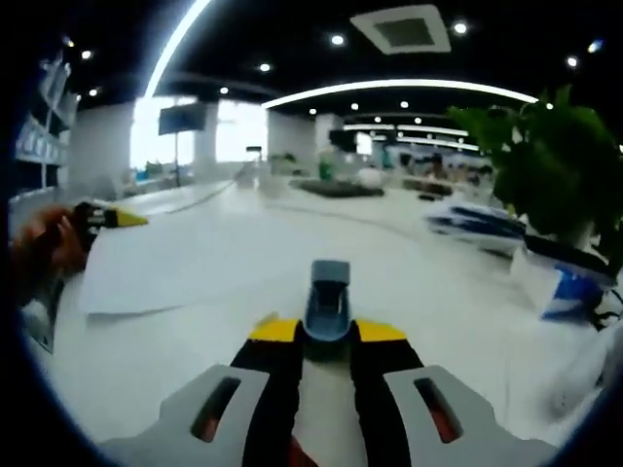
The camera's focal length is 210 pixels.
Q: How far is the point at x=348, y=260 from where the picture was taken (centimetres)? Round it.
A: The point at x=348, y=260 sits about 23 cm away.
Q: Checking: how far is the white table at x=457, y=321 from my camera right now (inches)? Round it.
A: Depth: 5 in.
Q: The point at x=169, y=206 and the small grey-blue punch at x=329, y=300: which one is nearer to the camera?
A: I'd say the small grey-blue punch at x=329, y=300.
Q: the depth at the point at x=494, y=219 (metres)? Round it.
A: Its depth is about 0.32 m.
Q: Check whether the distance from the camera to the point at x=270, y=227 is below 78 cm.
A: Yes
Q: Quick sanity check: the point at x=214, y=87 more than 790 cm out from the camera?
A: No
